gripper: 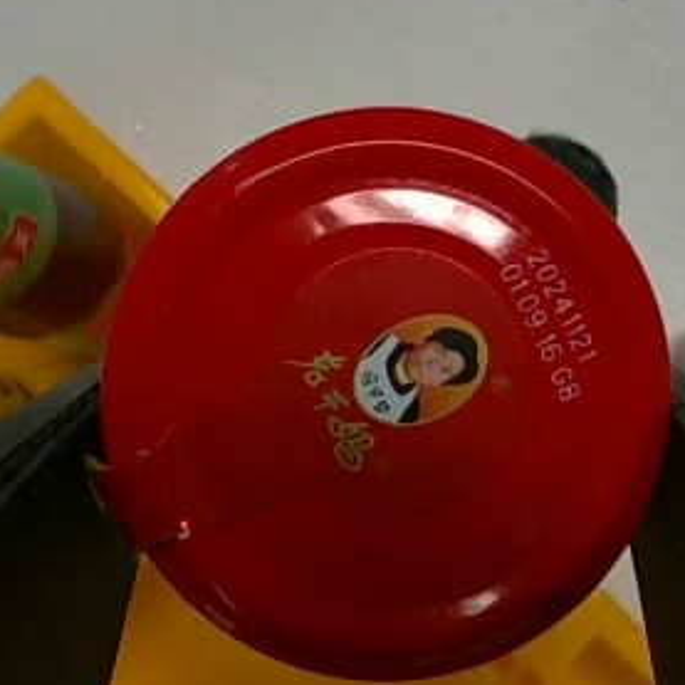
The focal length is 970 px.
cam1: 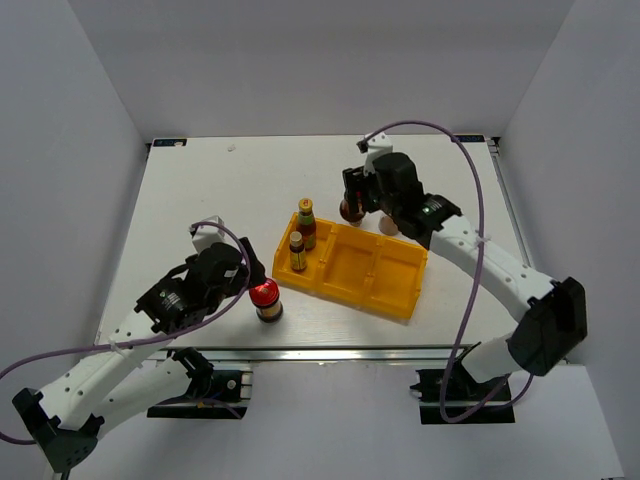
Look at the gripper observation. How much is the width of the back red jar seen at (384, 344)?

6 cm

